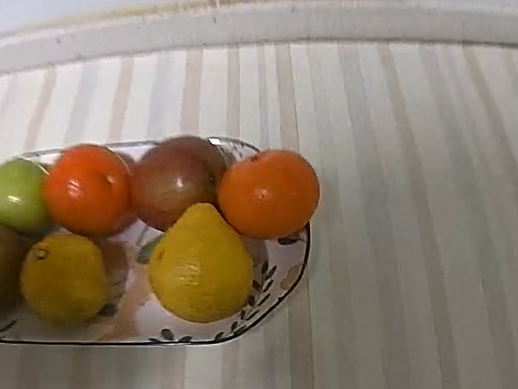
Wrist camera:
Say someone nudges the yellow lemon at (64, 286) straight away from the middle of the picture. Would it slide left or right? Left.
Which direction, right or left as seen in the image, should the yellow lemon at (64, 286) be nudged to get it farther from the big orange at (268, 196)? Left.
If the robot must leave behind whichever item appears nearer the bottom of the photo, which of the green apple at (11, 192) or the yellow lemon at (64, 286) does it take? The green apple.
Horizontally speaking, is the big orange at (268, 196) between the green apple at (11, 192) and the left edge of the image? No.
